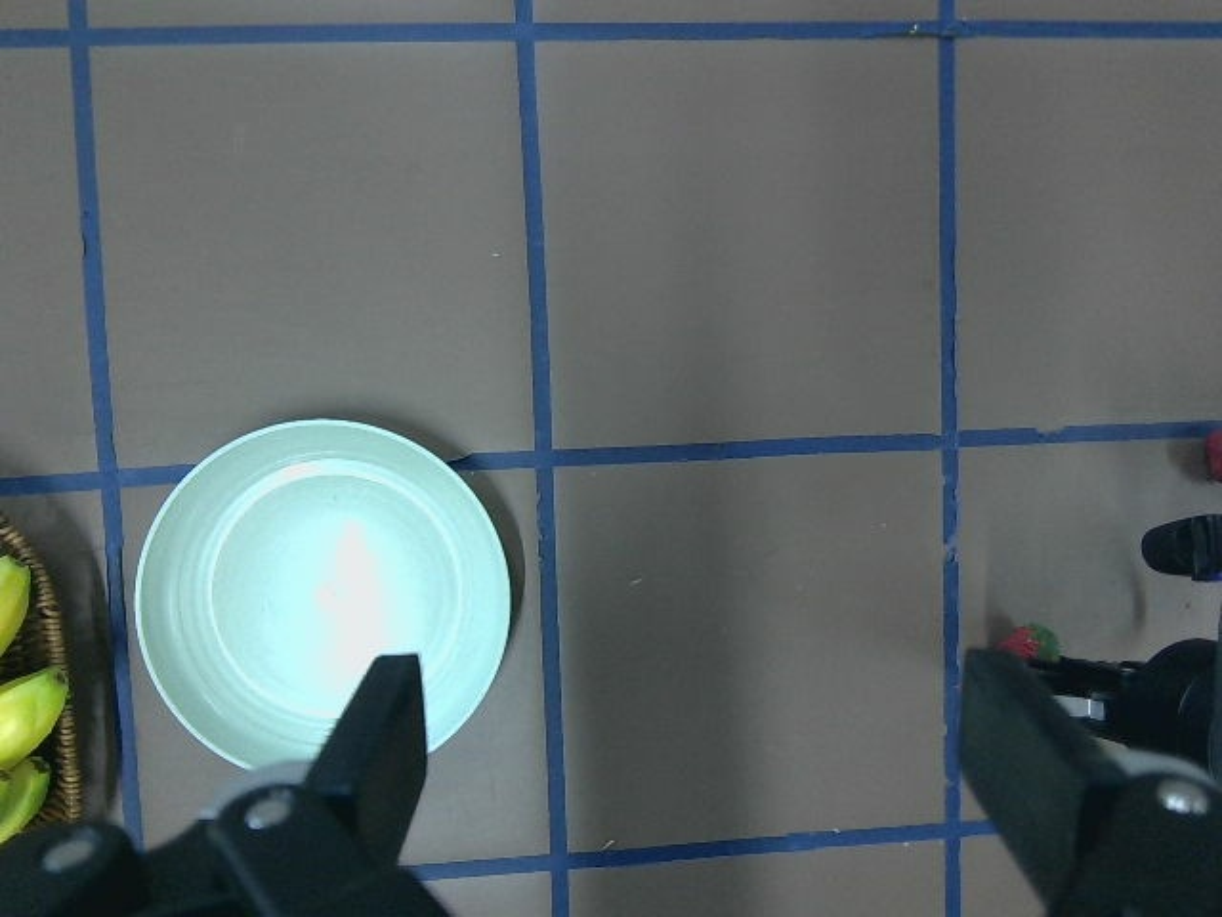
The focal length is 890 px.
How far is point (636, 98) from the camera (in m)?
0.500
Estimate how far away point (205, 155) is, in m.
0.483
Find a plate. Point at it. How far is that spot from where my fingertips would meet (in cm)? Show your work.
Where the fingertips would meet: pixel (690, 672), depth ~ 15.9 cm
Plate: pixel (319, 545), depth ~ 49.6 cm
Forward = object depth - fingertip depth = 49.6 - 15.9 = 33.7 cm
Right of the fingertips ~ -18.2 cm
Down from the fingertips ~ 1.2 cm
Total distance = sqrt(forward**2 + right**2 + down**2) = sqrt(33.7**2 + (-18.2)**2 + 1.2**2) = 38.3 cm
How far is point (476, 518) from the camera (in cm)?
49.1
